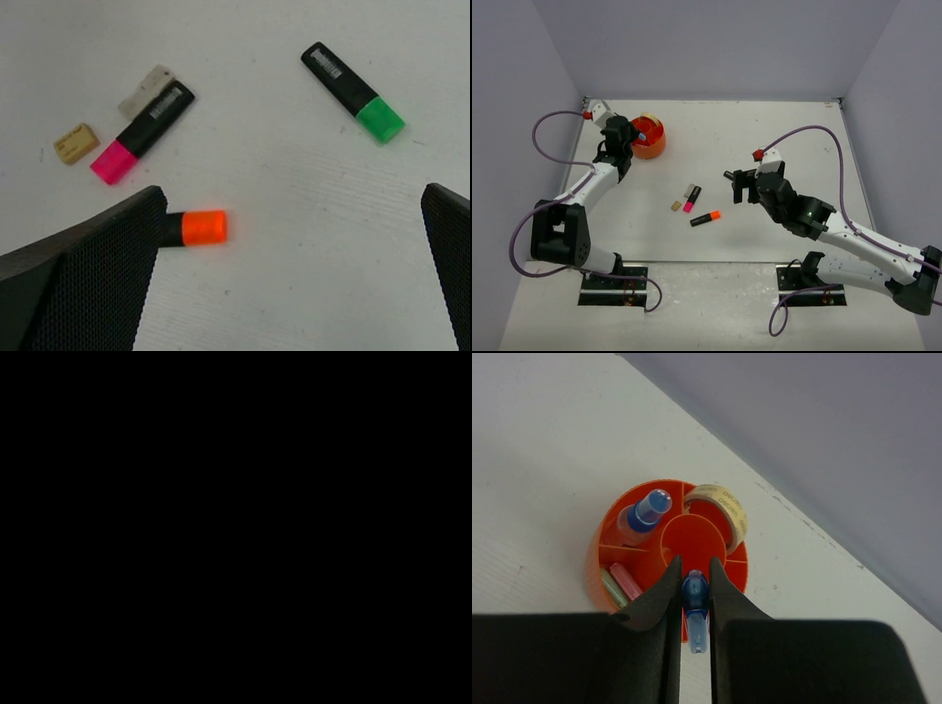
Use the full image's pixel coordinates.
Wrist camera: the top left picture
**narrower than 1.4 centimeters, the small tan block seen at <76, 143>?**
nope

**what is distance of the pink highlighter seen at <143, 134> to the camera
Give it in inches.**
14.6

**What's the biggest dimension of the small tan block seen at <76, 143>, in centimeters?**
3.6

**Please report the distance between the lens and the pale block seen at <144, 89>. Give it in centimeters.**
38.5

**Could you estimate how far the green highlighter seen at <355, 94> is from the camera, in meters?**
0.360

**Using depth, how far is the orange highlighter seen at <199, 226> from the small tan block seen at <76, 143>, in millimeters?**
136

